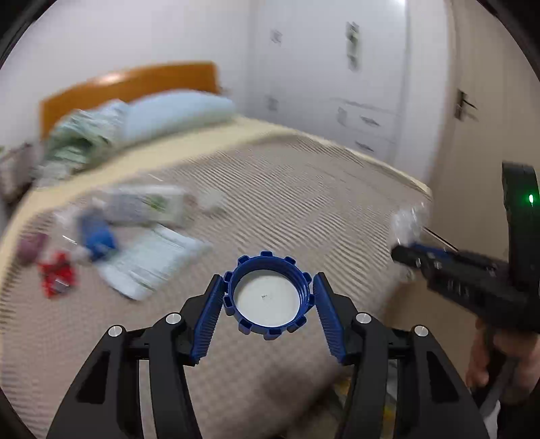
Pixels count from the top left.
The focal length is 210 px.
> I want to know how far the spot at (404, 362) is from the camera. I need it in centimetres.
5.3
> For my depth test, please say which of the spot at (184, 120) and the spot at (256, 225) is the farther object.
spot at (184, 120)
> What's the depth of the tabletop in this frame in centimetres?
No tabletop in view.
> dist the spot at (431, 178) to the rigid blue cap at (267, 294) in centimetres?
145.7
